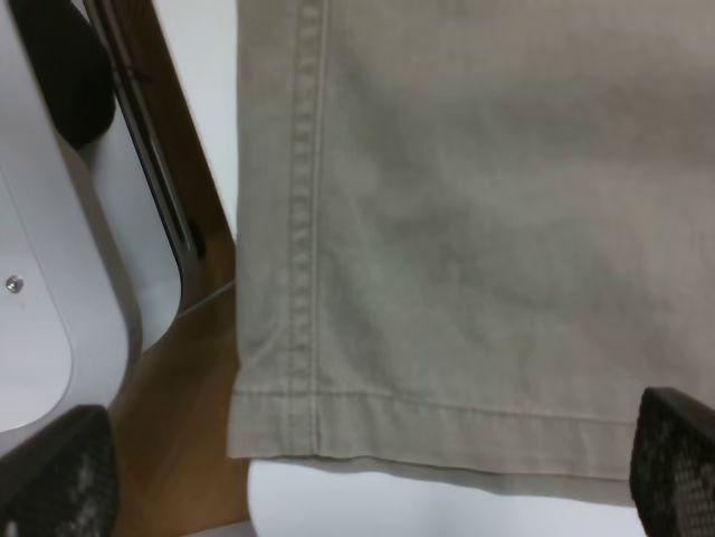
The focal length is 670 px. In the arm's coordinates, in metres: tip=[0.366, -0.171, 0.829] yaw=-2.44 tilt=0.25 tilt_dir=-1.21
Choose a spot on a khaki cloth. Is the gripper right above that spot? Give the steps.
Khaki cloth: pixel (477, 209)
Spot straight below the gripper: (342, 318)
Gap right in the image ≈ 0.044 m
Gap up in the image ≈ 0.035 m
Image right, in the arm's axes = (cos(yaw), sin(yaw)) = (cos(-2.44), sin(-2.44)) = (-0.764, -0.645)
Image up, in the arm's axes = (-sin(yaw), cos(yaw)) = (0.645, -0.764)
Move = gap right × image right + gap up × image up = 0.044 × (-0.764, -0.645) + 0.035 × (0.645, -0.764) = (-0.011, -0.055) m
New position = tip + move = (0.366, -0.171) + (-0.011, -0.055) = (0.355, -0.226) m
Length of the move = √((-0.011)² + (-0.055)²) = 0.056 m
Lined up (within 0.02 m)? 0.056 ≥ 0.02, so no
